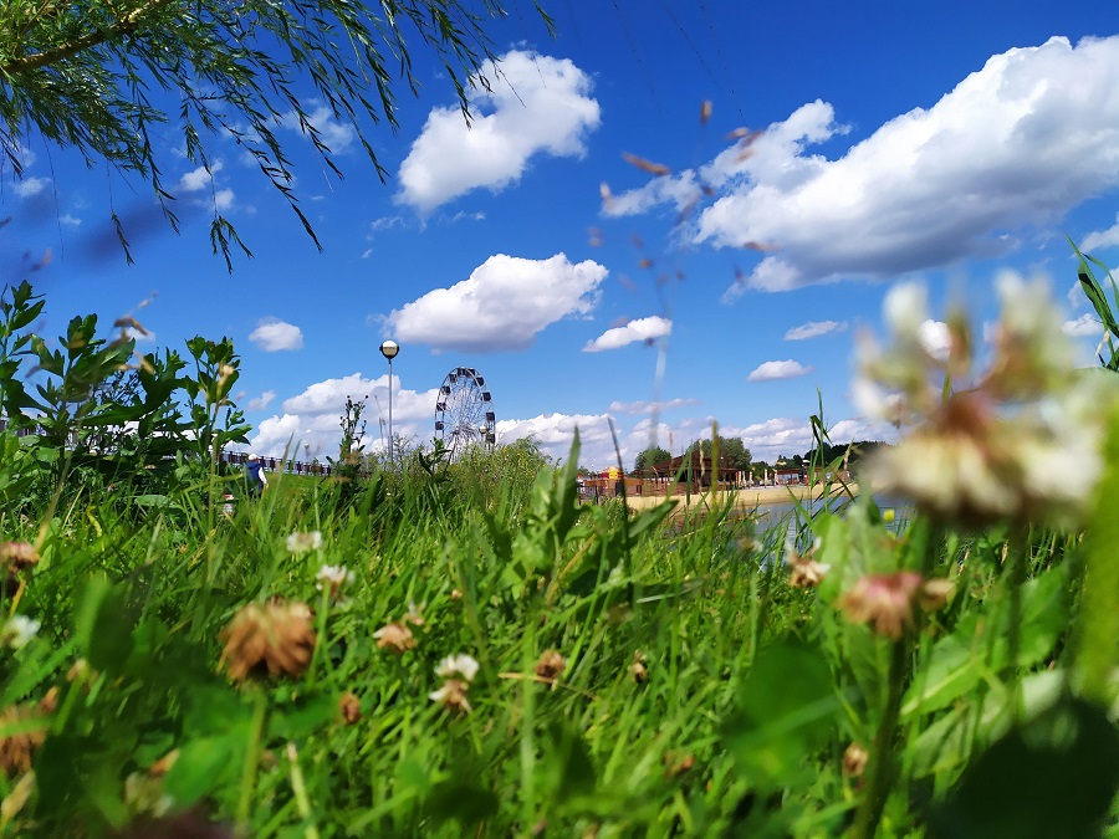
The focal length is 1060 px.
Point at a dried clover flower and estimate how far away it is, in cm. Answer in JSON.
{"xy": [892, 600], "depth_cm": 19.2}
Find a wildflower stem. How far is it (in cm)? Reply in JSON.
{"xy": [251, 757], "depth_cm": 20.8}
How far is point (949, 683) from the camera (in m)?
0.29
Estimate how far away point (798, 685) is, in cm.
20.5
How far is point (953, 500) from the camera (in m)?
0.17
